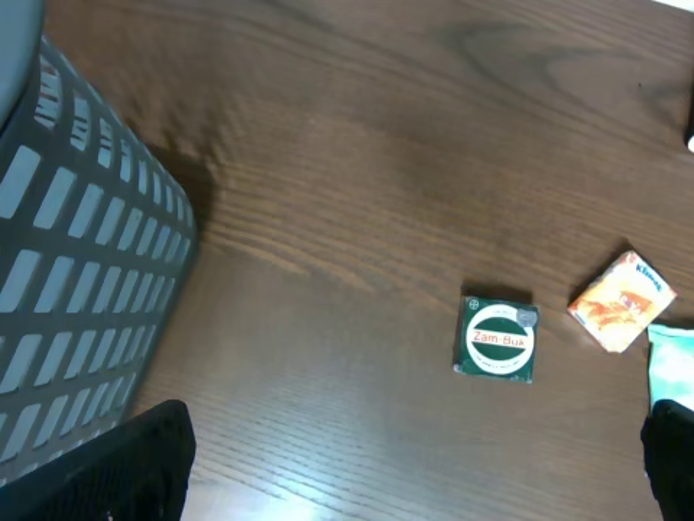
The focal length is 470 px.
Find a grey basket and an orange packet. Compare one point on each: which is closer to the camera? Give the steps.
Grey basket: at (71, 232), depth ≈ 21.3 cm
Orange packet: at (628, 297), depth ≈ 38.9 cm
Comparison: 21.3 < 38.9
Answer: grey basket
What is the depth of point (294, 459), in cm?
38.5
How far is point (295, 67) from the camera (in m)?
0.43
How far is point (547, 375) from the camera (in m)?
0.41
